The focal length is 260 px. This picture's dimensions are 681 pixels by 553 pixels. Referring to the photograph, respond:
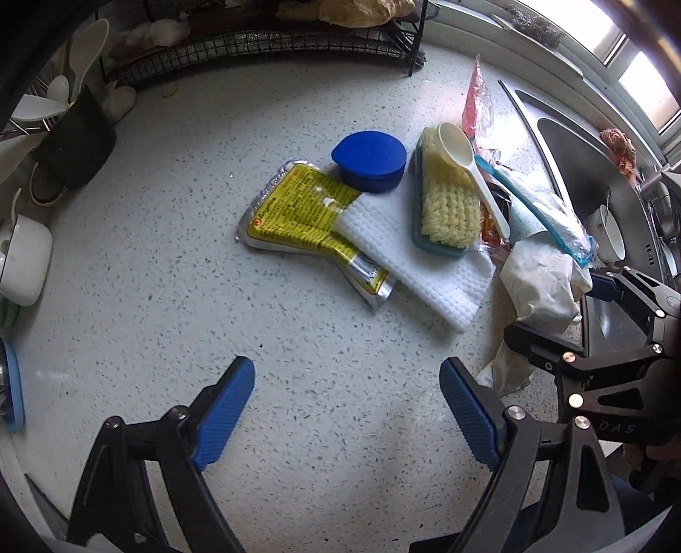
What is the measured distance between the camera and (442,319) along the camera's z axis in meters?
0.144

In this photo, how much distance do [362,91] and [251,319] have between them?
21.8 cm

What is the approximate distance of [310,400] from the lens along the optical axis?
128 mm

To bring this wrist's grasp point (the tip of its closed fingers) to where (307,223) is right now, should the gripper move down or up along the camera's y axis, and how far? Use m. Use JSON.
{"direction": "up", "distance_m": 0.071}

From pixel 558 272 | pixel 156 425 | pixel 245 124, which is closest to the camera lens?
pixel 156 425

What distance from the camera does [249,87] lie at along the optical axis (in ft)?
0.619

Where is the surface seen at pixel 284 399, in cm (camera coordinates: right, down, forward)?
(-3.2, 6.1, 12.7)

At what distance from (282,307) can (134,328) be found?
0.347 feet

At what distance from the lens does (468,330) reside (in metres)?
0.144

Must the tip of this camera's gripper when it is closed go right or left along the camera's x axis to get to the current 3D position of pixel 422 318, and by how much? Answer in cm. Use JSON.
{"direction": "right", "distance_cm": 4.5}

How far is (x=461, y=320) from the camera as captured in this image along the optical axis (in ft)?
0.427

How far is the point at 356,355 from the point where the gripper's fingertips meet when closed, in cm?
0.9

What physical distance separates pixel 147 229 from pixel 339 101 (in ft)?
0.620

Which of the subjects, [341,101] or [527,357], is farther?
[341,101]

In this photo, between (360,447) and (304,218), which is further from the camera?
(304,218)

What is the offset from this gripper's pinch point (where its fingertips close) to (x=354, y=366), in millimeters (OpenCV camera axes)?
(6, 8, 4)

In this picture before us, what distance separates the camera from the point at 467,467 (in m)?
0.121

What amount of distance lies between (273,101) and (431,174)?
0.160 m

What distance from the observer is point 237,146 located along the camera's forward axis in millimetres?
168

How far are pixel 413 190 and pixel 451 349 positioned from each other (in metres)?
0.104

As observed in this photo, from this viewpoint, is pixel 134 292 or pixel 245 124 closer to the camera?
pixel 134 292

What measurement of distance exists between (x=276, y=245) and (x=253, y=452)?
0.393 ft

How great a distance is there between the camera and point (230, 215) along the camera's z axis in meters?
0.153

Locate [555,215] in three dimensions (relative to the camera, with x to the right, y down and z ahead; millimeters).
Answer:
(140, -47, 125)

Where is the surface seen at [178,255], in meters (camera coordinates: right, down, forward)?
(-0.107, -0.019, 0.143)

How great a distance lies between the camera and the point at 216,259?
14.4cm

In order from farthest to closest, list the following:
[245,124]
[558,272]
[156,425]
[245,124] → [558,272] → [156,425]
